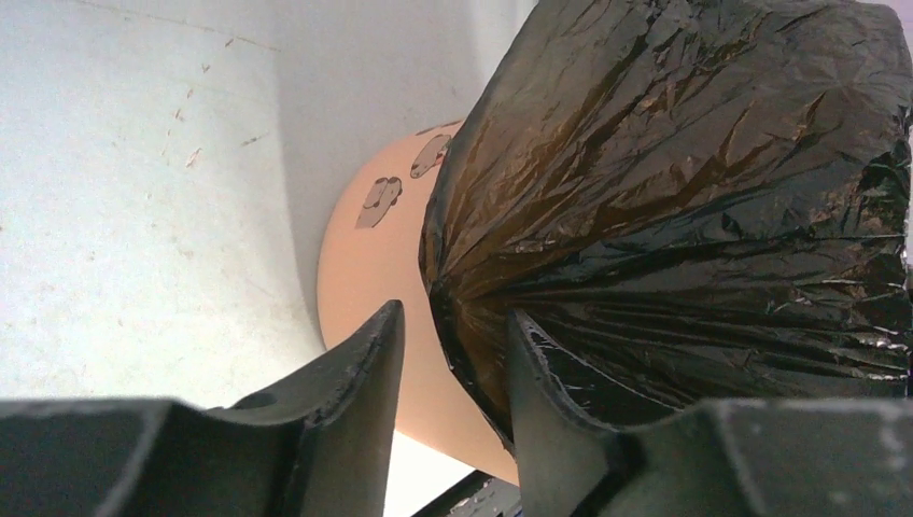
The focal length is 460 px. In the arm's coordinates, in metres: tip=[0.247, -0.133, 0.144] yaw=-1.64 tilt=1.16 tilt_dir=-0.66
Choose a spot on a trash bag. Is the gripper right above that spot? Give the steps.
Trash bag: at (670, 198)
Where the gripper would land: (454, 315)
Gap right in the image: about 0.017 m
Gap up in the image: about 0.034 m
Image right, in the arm's axes = (cos(yaw), sin(yaw)) = (cos(-1.64), sin(-1.64)) = (-0.069, -0.998)
Image up, in the arm's axes = (-sin(yaw), cos(yaw)) = (0.998, -0.069)
Move = gap right * image right + gap up * image up = 0.017 * (-0.069, -0.998) + 0.034 * (0.998, -0.069) = (0.033, -0.019) m
Goal = tip + move = (0.247, -0.133) + (0.033, -0.019) = (0.280, -0.152) m
Length of the move = sqrt(0.033^2 + (-0.019)^2) = 0.038 m
Lined up (within 0.02 m)? 0.038 >= 0.02, so no
